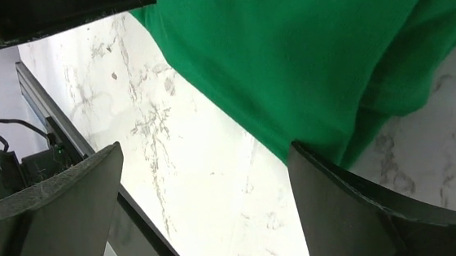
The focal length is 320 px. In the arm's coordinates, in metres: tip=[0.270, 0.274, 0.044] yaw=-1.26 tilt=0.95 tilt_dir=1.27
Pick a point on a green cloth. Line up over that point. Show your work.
Green cloth: at (313, 22)
Going straight down, the gripper lands at: (249, 133)
Error right in the image ≈ 0.039 m
Error up in the image ≈ 0.061 m
Image right, in the arm's axes = (cos(yaw), sin(yaw)) = (cos(-1.26), sin(-1.26)) = (0.306, -0.952)
Image up, in the arm's axes = (-sin(yaw), cos(yaw)) = (0.952, 0.306)
Move = error right × image right + error up × image up = 0.039 × (0.306, -0.952) + 0.061 × (0.952, 0.306) = (0.070, -0.018) m
New position = tip + move = (0.270, 0.274) + (0.070, -0.018) = (0.340, 0.256) m
Length of the move = √(0.070² + (-0.018)²) = 0.072 m
Lined up already (within 0.02 m)? 0.072 ≥ 0.02, so no
